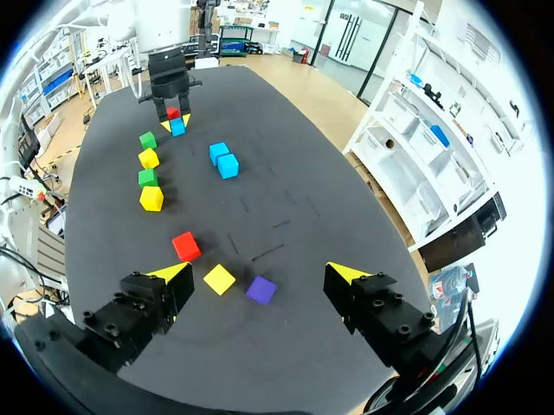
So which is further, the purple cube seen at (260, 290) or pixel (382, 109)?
Pixel (382, 109)
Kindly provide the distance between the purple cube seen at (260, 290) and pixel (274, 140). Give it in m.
Approx. 0.33 m
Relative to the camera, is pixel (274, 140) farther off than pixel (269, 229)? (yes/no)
Yes
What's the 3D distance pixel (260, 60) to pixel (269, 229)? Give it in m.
Approx. 3.73 m
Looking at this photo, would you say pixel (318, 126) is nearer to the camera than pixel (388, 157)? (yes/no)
No
